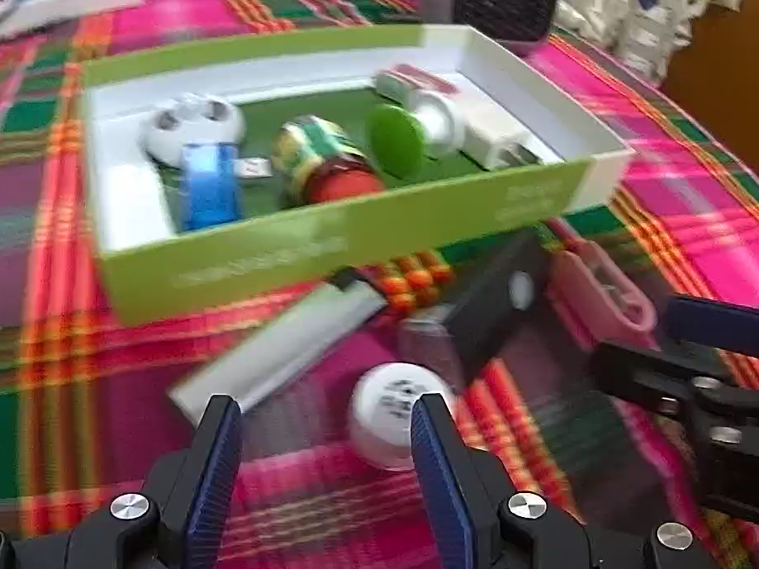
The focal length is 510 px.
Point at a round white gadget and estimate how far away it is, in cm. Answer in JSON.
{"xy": [386, 395], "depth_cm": 13.4}
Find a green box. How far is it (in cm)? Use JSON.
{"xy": [160, 272], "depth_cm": 14.8}
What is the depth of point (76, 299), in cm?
16.7
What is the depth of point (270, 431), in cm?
14.3
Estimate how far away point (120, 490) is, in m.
0.13
